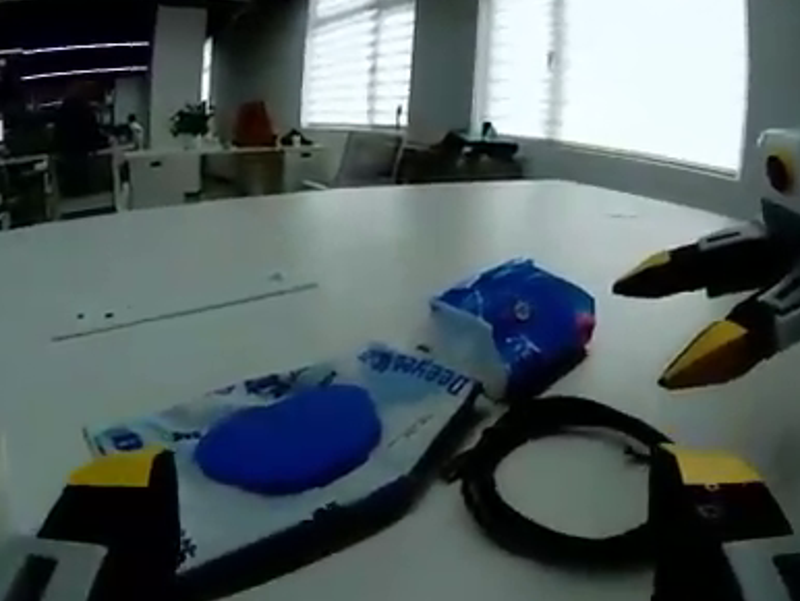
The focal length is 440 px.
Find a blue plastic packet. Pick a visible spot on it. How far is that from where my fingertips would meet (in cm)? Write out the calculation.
Where the fingertips would meet: at (414, 419), depth: about 12.4 cm
Blue plastic packet: at (539, 316), depth: about 33.6 cm
Ahead = object depth - fingertip depth = 33.6 - 12.4 = 21.2 cm
Right of the fingertips: about 9.5 cm
Down from the fingertips: about 0.1 cm
Total distance = sqrt(ahead^2 + right^2 + down^2) = sqrt(21.2^2 + 9.5^2 + 0.1^2) = 23.2 cm
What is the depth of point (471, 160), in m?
2.431
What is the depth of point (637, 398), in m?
0.293
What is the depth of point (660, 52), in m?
1.861
